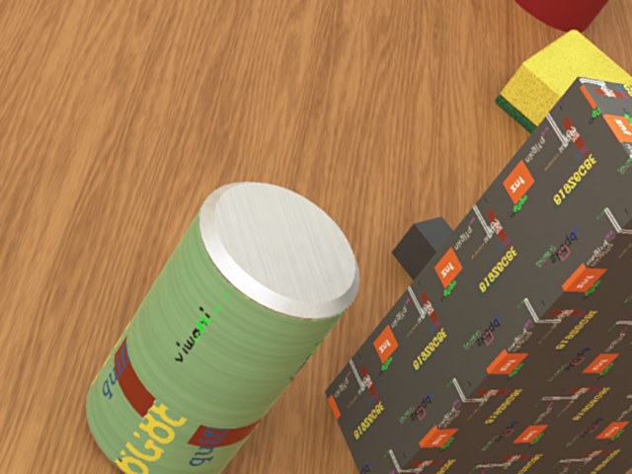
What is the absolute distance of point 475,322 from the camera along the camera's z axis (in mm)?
546

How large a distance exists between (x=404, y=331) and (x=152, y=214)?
0.148 meters

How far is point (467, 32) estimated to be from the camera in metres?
0.944

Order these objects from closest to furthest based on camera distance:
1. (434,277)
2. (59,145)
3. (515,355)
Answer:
(515,355) → (434,277) → (59,145)

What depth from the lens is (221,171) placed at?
70.5 centimetres

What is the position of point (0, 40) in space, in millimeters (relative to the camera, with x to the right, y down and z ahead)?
(-162, -101, 690)

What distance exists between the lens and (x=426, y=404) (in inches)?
22.38

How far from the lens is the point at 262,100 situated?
2.515 feet

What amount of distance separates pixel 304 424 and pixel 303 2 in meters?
0.346

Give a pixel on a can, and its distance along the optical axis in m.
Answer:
(221, 331), 0.481 m

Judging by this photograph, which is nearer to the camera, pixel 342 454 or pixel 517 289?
pixel 517 289

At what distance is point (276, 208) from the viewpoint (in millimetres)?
503

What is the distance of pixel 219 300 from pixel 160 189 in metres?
0.206

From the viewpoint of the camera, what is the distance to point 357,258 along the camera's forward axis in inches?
27.98

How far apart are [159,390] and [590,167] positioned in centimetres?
18.2

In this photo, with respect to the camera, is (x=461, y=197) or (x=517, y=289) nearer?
(x=517, y=289)

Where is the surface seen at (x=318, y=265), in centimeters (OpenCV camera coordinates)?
(0.1, 1.0, 49.2)

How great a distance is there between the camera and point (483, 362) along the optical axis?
541 millimetres
